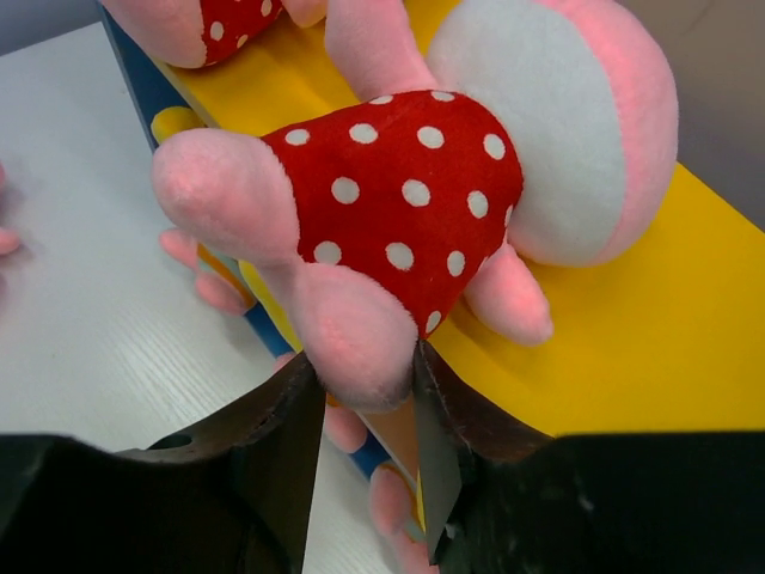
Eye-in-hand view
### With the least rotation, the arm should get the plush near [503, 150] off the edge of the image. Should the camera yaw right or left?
Left.

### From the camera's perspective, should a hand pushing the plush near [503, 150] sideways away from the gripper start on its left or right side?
Left.

